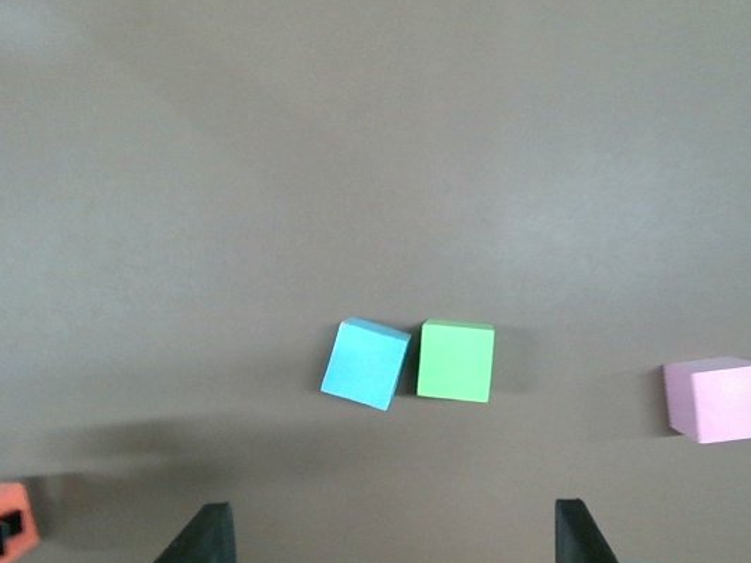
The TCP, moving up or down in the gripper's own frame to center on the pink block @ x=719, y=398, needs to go 4.6 cm down.
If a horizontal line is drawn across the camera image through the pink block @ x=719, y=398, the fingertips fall below it.
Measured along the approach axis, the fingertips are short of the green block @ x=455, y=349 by 28.6 cm.
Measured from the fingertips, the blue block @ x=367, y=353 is 29.4 cm away.
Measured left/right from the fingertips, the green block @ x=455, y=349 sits 3.2 cm to the right.
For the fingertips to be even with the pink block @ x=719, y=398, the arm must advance 27.9 cm.
